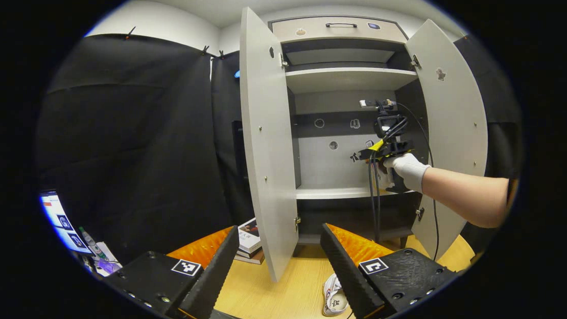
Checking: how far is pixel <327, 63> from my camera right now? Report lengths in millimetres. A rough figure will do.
594
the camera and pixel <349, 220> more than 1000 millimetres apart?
no
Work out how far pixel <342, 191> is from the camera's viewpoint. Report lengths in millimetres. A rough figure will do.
489
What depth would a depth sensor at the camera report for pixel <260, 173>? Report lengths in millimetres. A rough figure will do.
256
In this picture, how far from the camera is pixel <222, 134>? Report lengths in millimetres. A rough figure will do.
976
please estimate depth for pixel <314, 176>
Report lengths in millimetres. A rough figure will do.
724
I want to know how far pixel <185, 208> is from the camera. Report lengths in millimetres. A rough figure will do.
739
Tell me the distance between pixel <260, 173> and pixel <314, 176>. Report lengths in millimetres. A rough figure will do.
504
